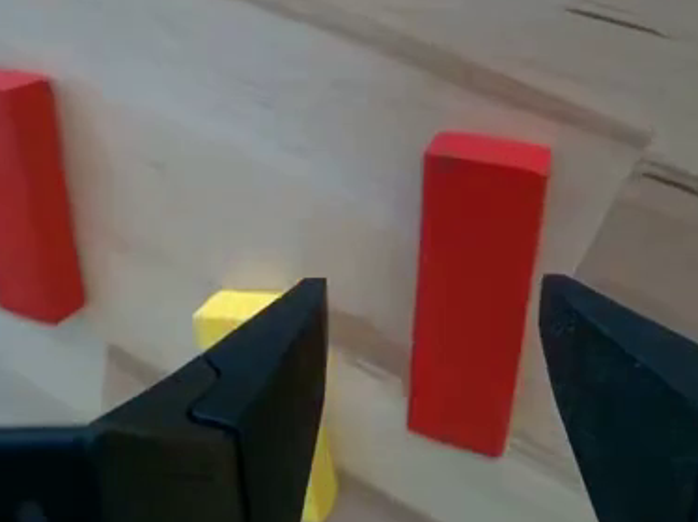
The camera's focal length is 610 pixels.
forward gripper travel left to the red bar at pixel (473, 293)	24mm.
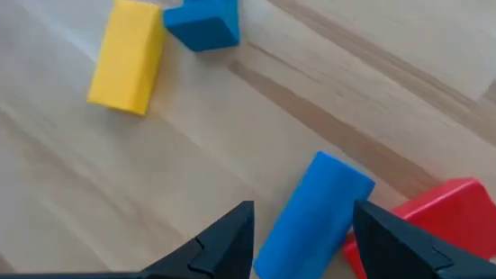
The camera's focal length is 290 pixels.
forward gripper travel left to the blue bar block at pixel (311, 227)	12mm.
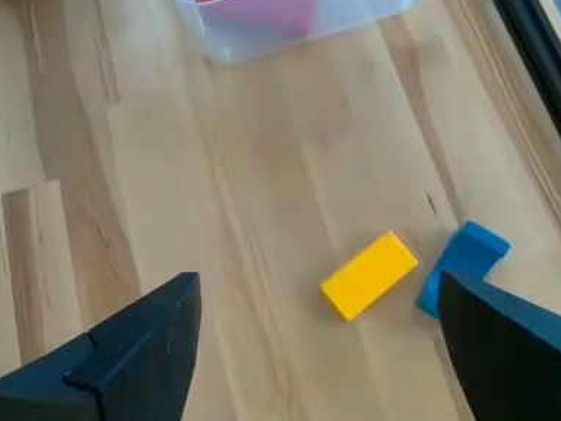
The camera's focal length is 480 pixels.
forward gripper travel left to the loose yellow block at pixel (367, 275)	179mm.
